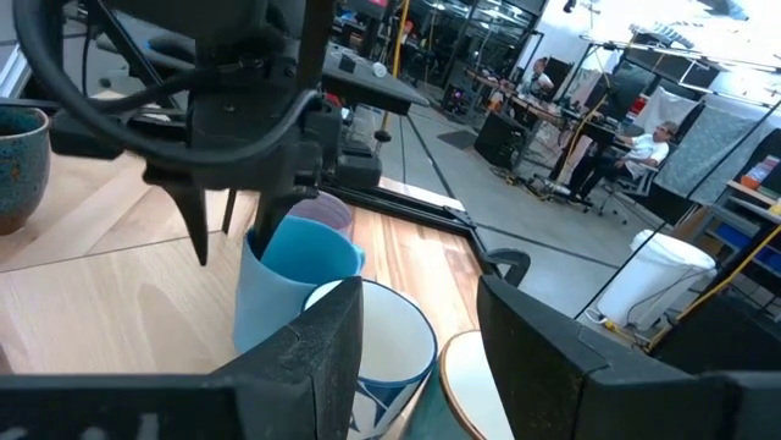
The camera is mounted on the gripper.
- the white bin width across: 0.400 m
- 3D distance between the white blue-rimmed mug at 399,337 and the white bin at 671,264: 2.645 m
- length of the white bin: 0.671 m
